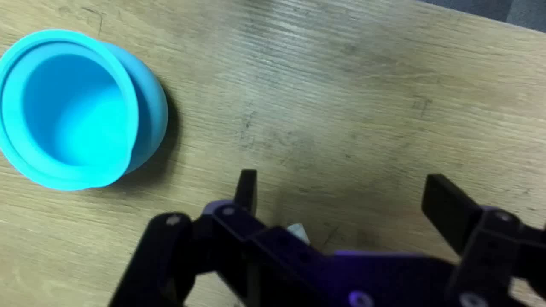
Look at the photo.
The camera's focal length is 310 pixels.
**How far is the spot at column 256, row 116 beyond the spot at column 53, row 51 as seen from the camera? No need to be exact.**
approximately 75mm

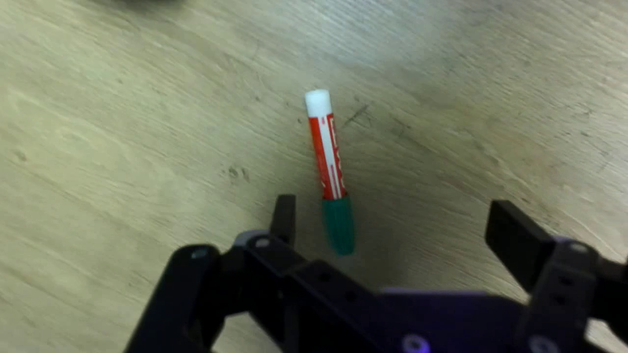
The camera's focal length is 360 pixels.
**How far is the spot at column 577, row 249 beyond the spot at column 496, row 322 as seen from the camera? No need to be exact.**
approximately 28mm

